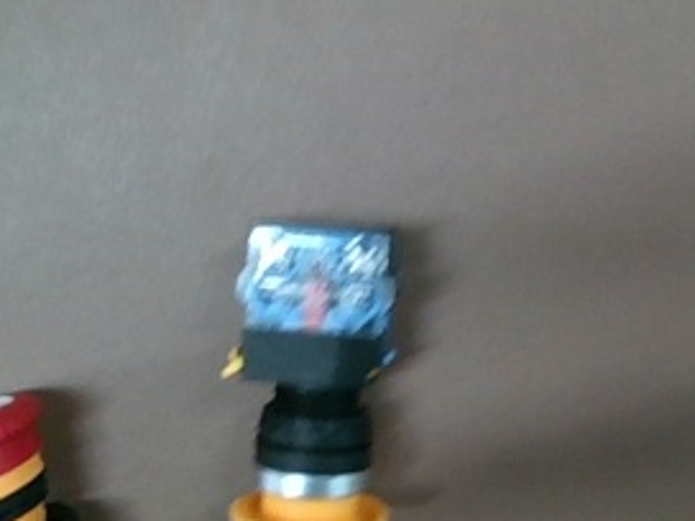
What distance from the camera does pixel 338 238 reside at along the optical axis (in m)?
0.233

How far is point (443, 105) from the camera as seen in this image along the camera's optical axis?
25.3 cm

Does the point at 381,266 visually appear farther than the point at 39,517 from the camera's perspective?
No

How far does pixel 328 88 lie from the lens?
0.257 meters

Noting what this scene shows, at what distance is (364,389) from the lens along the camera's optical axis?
0.265 meters

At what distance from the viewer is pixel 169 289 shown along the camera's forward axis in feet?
0.883

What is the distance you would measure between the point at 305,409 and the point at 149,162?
3.11 inches

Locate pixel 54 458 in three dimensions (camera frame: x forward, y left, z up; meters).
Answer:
(0.279, 0.079, -0.054)

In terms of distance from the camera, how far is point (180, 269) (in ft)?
0.879

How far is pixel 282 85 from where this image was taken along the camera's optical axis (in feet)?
0.848

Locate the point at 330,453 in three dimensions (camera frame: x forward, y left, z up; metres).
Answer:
(0.237, 0.004, -0.046)

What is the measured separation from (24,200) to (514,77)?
13.3cm

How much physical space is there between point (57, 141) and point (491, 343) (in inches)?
4.93

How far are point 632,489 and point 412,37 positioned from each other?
0.132 meters

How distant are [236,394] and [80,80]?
9.1 centimetres

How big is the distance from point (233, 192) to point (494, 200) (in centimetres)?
6.8

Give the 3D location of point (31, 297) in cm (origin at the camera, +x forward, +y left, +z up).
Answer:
(27.5, 8.4, -1.0)

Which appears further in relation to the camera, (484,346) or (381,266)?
(484,346)

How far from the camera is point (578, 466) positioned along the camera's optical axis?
0.849 ft

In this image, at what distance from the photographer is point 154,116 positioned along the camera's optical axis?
26.4 centimetres
